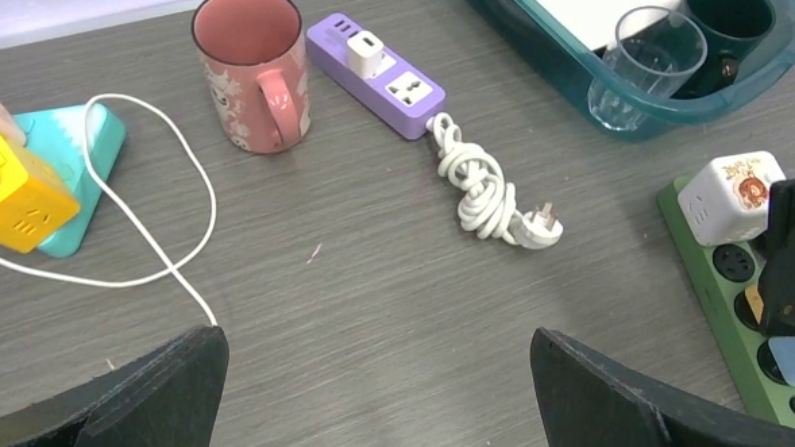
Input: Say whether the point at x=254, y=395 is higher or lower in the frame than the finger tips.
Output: lower
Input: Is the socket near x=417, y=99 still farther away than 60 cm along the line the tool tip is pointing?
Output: no
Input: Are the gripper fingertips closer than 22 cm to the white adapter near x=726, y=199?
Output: no
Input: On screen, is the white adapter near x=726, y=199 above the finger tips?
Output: yes
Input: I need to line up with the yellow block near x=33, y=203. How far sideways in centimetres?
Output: left 26.0
